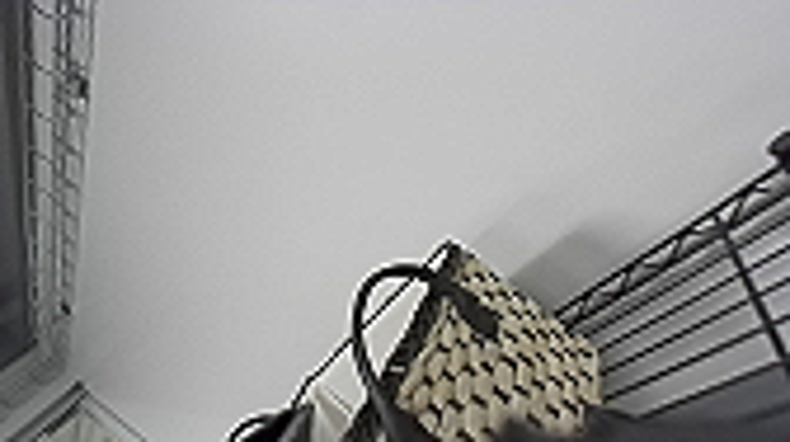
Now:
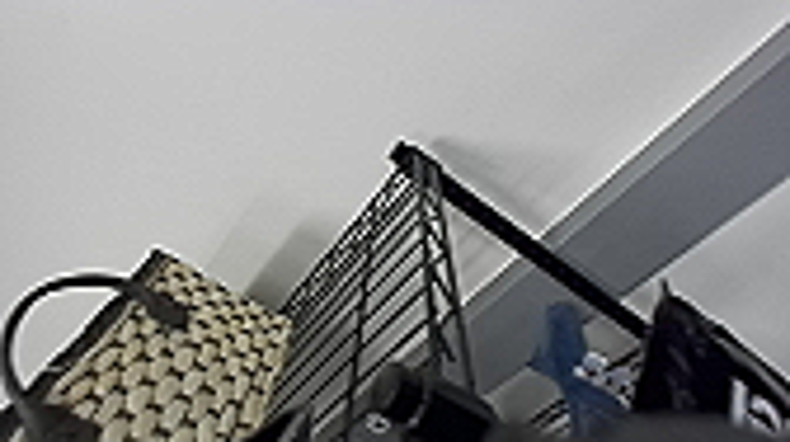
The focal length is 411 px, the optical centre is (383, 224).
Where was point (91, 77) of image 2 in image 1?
[374, 56]
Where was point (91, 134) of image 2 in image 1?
[363, 115]
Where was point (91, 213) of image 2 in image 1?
[348, 196]
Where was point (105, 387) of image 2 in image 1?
[440, 399]
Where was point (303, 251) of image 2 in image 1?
[572, 258]
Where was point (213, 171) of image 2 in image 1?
[484, 158]
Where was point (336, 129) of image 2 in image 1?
[664, 110]
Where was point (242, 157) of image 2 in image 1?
[522, 143]
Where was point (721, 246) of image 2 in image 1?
out of view
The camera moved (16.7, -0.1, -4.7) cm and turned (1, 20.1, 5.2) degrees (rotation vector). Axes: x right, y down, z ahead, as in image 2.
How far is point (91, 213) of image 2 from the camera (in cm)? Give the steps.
In image 1: (348, 196)
Lens distortion: small
Without the rotation = (348, 196) rotated by (-1, -20.1, -5.2) degrees = (190, 211)
Shift in x = 190 - 91 = 99 px
Pixels from centre = 190 - 383 = -193 px
Depth = (focal length * move right - pixels from centre * move ahead) / shift = (411 * 16.7 - (-193) * (-4.7)) / 99 = (6863.7 - 907.1) / 99 = 5956.6 / 99 = 60.2 cm
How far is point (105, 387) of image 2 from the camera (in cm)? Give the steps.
In image 1: (440, 399)
Lens distortion: small
Without the rotation = (440, 399) rotated by (-1, -20.1, -5.2) degrees = (311, 409)
Shift in x = 311 - 105 = 206 px
Pixels from centre = 311 - 383 = -72 px
Depth = (focal length * move right - pixels from centre * move ahead) / shift = (411 * 16.7 - (-72) * (-4.7)) / 206 = (6863.7 - 338.4) / 206 = 6525.3 / 206 = 31.7 cm
